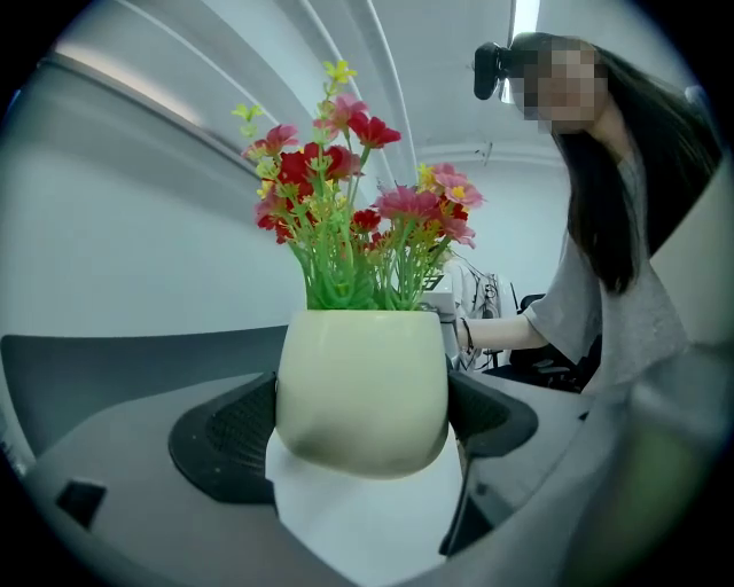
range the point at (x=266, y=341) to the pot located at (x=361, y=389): 57cm
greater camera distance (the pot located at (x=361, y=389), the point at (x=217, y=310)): the point at (x=217, y=310)
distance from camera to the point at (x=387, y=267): 8cm
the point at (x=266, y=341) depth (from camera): 51cm
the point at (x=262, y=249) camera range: 73cm
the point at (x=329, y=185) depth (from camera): 7cm
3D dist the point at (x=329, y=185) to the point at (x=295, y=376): 9cm
